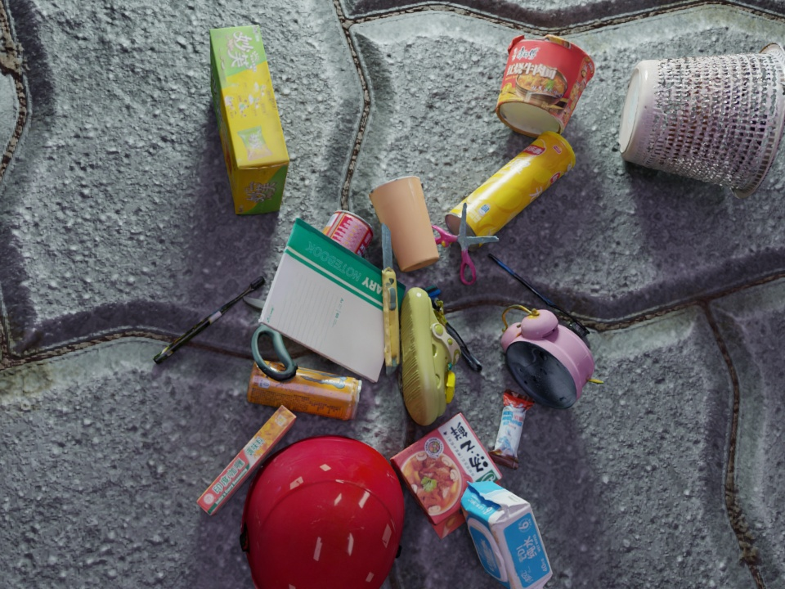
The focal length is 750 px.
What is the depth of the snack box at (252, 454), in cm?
95.6
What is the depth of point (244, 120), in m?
1.000
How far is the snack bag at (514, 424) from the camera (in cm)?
104.4
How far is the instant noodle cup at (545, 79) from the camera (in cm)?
114.2
